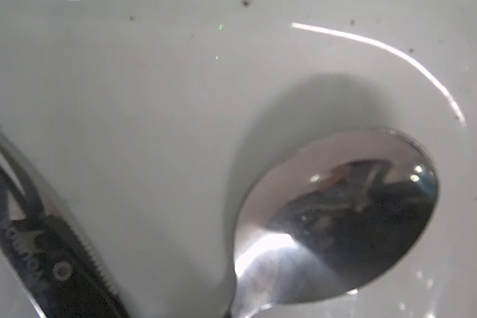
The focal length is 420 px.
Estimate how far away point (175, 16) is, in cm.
8.3
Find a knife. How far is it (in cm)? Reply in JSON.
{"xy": [21, 213], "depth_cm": 9.0}
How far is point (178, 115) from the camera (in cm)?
8.8
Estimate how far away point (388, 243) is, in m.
0.090
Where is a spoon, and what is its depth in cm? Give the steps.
Position in the image: (335, 213)
Edges: (244, 200), (309, 302)
Span in the image = √((309 − 244)² + (302 − 200)²) = 121 px
Real span ≈ 2.7 cm
Distance from the camera = focal length × real span ÷ span in the image = 420 × 2.7 ÷ 121 = 9.4 cm
